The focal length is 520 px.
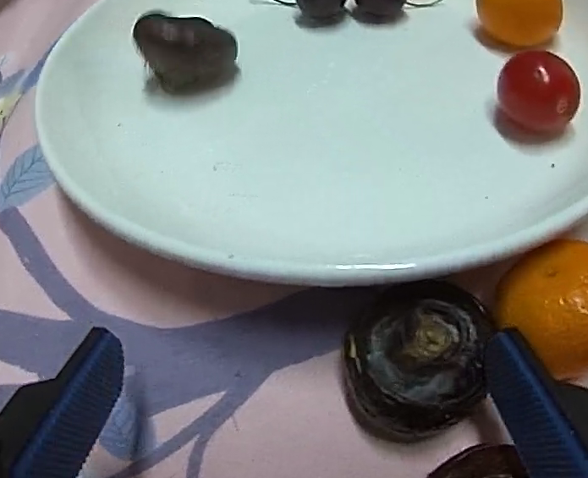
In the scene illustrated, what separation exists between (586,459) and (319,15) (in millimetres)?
223

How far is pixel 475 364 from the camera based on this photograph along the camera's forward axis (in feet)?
0.390

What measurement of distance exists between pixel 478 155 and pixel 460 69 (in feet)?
0.180

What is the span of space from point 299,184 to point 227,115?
0.051 meters

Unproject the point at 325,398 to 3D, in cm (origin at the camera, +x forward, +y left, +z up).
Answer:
(13.7, -0.8, -4.3)

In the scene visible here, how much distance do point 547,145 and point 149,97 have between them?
0.164m

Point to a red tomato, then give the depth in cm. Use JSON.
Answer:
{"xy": [537, 90], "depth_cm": 15.8}

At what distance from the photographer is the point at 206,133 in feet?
0.652

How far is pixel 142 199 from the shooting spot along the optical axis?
0.169 m

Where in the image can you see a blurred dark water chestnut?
[184,52]

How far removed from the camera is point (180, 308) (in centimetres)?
15.9

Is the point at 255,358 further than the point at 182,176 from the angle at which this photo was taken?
No

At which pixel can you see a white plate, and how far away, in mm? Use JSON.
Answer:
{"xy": [218, 196], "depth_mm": 175}

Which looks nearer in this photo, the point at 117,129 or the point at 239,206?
the point at 239,206

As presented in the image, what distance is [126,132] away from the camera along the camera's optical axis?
20.0 cm

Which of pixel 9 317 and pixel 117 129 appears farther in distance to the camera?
pixel 117 129

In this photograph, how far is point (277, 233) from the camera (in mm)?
161

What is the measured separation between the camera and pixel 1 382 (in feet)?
0.477

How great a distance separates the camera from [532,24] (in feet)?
0.636

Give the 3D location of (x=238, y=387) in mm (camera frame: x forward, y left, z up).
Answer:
(142, 16, -42)
